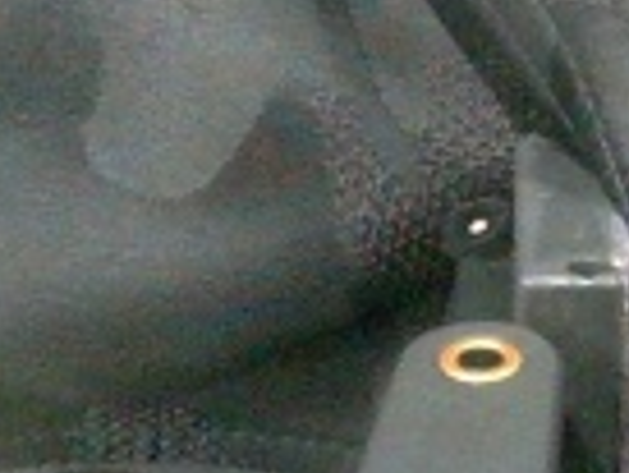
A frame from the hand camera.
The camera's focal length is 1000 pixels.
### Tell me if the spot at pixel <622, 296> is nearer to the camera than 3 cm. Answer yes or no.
No.

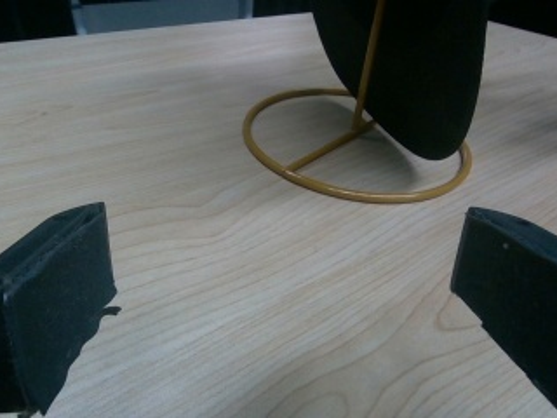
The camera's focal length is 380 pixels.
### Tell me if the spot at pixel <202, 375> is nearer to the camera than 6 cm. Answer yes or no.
No.

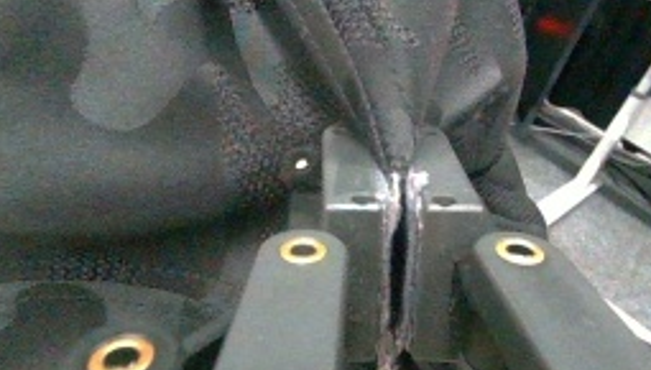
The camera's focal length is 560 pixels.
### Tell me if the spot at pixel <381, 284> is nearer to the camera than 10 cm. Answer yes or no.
Yes.

